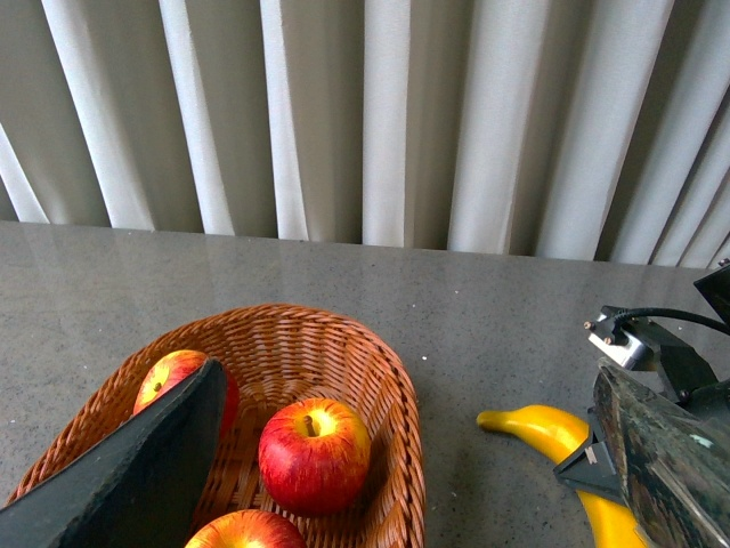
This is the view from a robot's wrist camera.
In the gripper's forward direction, the gap from the tips to the brown basket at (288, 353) measures 260 millimeters.
In the gripper's forward direction, the gap from the tips to the red apple at (315, 440) measures 118 millimeters.
In the gripper's forward direction, the gap from the tips to the banana measures 177 millimeters.
